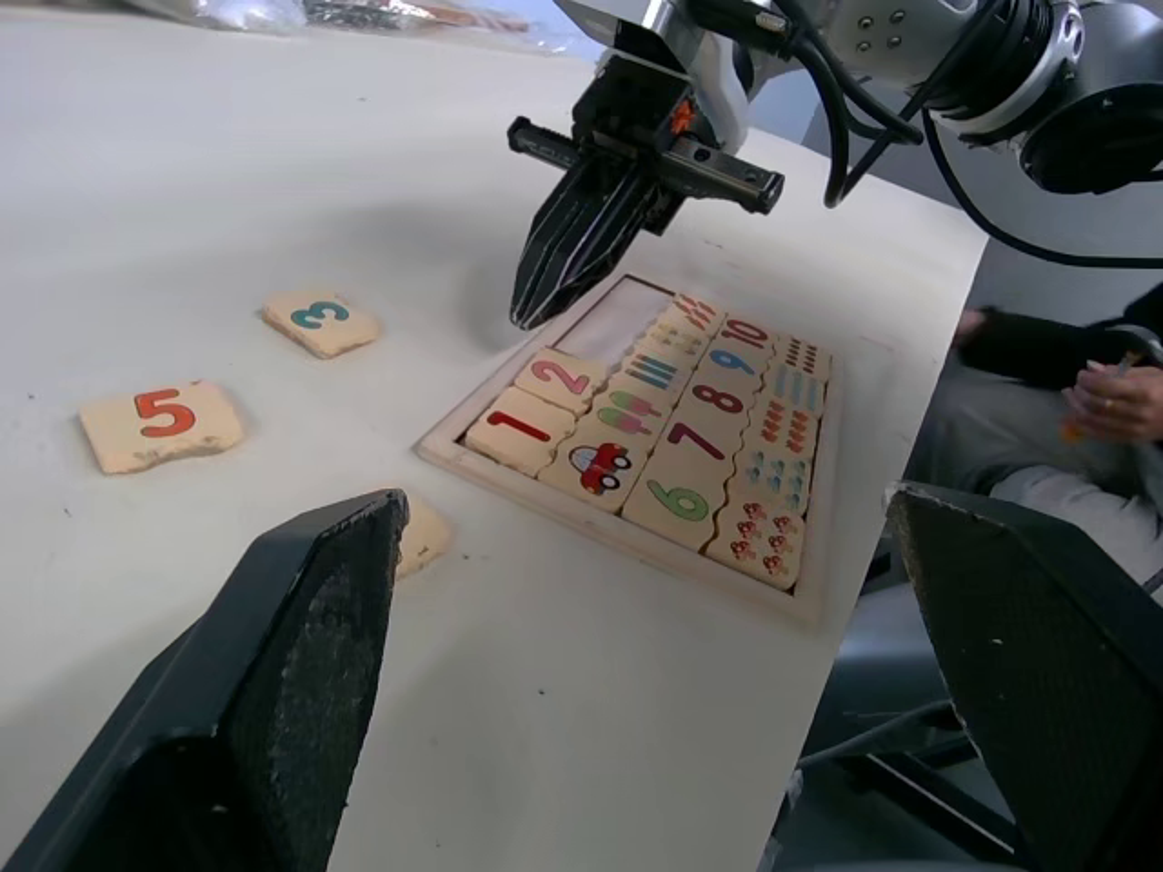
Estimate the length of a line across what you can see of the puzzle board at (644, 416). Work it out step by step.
Physical size ≈ 12.9 cm
Opposite edges: (509, 362), (831, 492)
Size in pixels = sqrt((831 - 509)^2 + (492 - 362)^2) = 347 px
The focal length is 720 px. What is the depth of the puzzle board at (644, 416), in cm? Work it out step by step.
Depth = focal length * physical size / size in pixels = 720 * 12.9 / 347 = 26.8 cm
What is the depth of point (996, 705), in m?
0.078
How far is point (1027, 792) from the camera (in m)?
0.073
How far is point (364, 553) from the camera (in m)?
0.085
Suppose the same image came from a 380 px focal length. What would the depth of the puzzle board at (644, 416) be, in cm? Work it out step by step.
Depth = focal length * physical size / size in pixels = 380 * 12.9 / 347 = 14.1 cm
